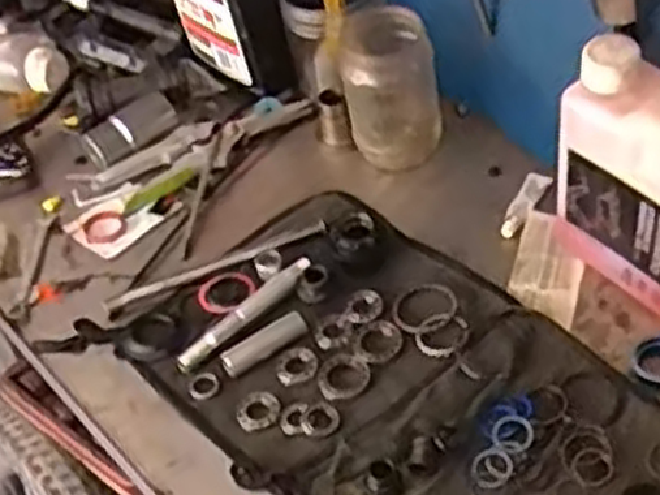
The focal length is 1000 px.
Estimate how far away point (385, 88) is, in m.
0.785
